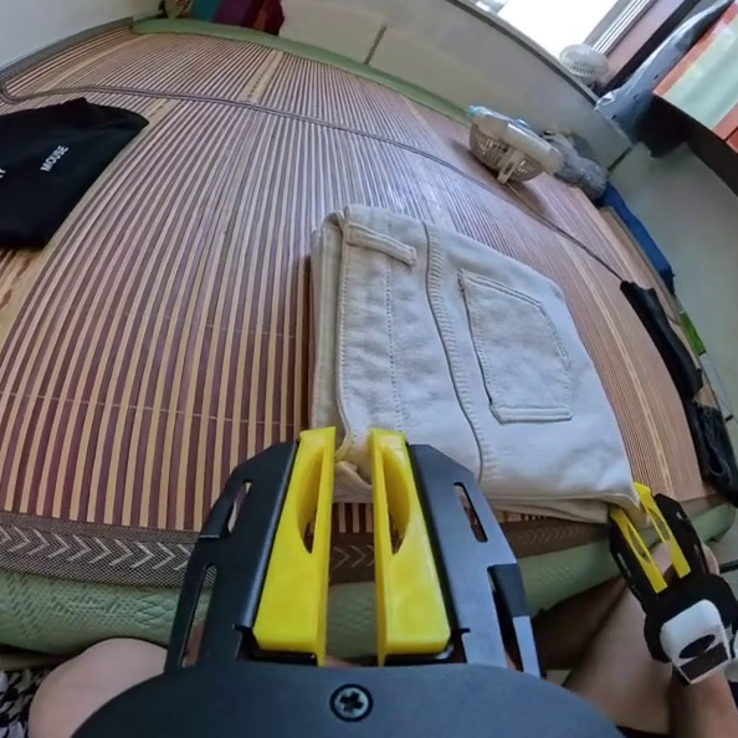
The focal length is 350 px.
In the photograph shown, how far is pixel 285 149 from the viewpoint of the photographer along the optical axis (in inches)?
23.01

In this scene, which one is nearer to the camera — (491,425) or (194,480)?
(194,480)

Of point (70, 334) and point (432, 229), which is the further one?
point (432, 229)

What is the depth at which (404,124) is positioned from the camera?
998 mm

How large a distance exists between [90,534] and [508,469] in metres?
0.361

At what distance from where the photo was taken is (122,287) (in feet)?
0.984

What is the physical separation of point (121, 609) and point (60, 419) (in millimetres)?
160

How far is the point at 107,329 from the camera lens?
10.68 inches

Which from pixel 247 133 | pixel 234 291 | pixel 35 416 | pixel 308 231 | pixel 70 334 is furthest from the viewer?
pixel 247 133

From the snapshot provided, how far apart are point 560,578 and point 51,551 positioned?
58.5 centimetres

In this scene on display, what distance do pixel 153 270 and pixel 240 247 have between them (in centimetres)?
10.8

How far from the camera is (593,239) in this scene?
1305 mm

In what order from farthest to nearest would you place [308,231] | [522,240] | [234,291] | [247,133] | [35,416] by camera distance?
1. [522,240]
2. [247,133]
3. [308,231]
4. [234,291]
5. [35,416]

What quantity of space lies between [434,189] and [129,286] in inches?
25.64

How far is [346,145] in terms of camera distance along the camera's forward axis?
69.2 cm

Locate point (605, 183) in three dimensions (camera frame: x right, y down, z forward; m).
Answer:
(1.578, -1.301, 1.904)

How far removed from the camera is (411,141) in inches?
35.40

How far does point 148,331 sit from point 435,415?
0.276 meters

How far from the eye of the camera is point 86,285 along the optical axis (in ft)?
0.929

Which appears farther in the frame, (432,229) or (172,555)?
(432,229)

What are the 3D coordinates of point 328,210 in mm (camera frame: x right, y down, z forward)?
(-57, -242, 508)

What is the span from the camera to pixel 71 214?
322 mm

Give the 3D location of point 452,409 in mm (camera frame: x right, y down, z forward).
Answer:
(78, 36, 318)
